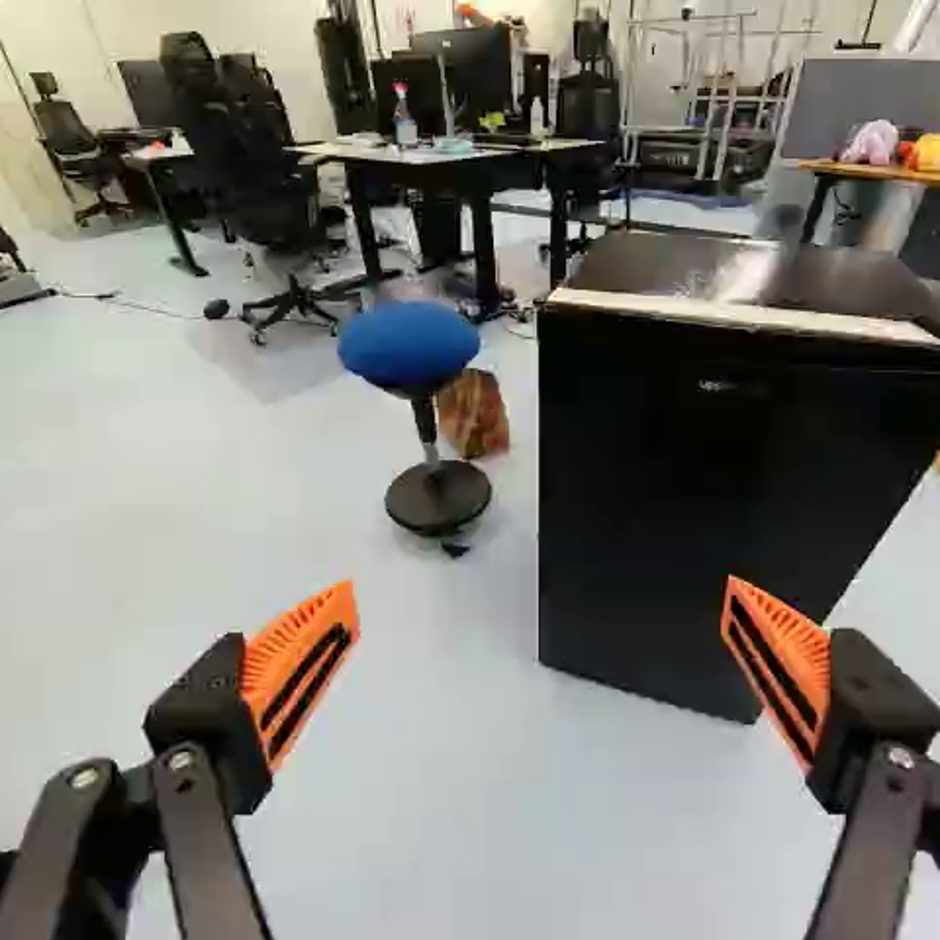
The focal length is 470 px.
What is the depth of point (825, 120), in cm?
253.0
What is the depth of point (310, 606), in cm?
15.4
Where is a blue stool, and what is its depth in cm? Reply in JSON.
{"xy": [406, 347], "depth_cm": 95.8}
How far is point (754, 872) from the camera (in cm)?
76.5
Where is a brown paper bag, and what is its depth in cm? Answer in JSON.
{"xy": [470, 412], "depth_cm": 150.9}
